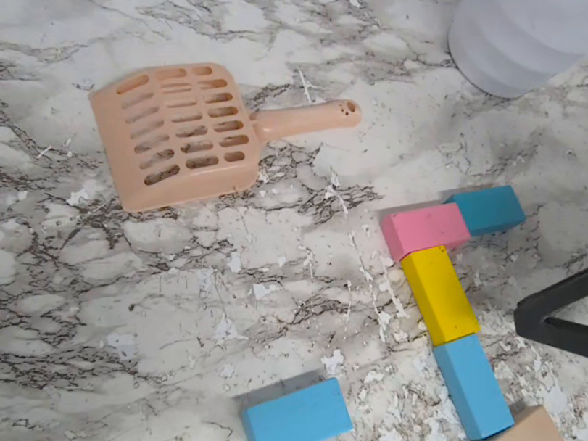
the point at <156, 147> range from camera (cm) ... 29.7
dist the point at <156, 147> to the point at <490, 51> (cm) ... 29.3
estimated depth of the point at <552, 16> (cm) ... 38.5
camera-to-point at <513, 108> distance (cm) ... 46.3
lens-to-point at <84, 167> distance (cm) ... 30.1
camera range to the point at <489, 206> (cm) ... 37.9
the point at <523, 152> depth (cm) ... 44.2
